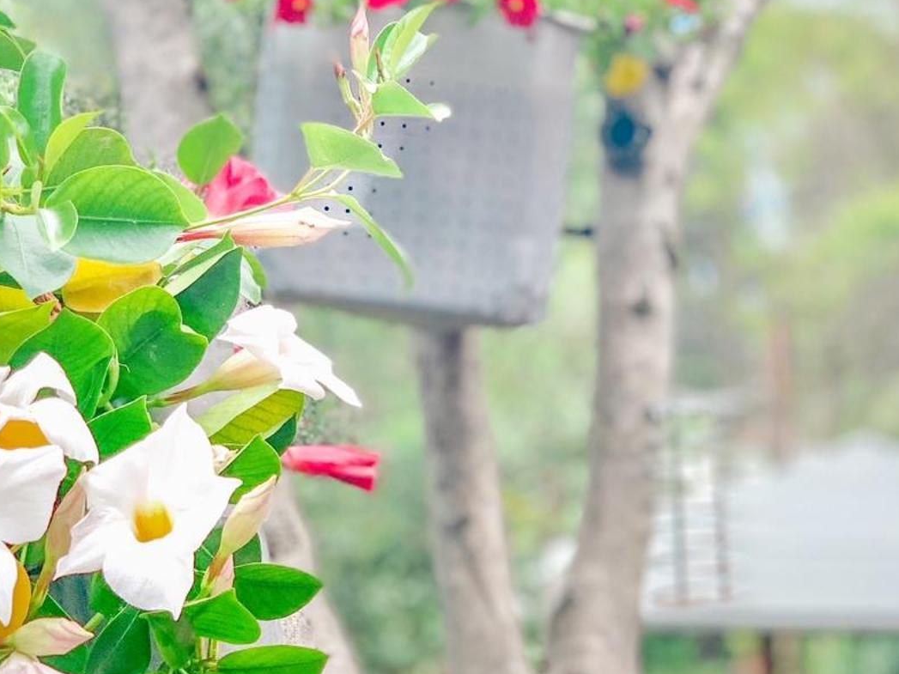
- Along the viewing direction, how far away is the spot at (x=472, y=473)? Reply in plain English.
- The depth is 1.62 meters.
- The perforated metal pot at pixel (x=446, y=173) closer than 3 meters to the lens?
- Yep.
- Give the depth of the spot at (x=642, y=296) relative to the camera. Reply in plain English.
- The depth is 1.64 meters.
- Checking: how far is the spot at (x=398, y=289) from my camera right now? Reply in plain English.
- That's 1.38 meters.
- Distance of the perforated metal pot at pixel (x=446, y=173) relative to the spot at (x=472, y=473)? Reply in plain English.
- 0.27 meters
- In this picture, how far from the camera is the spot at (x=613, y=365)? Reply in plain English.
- It's 1.64 meters away.
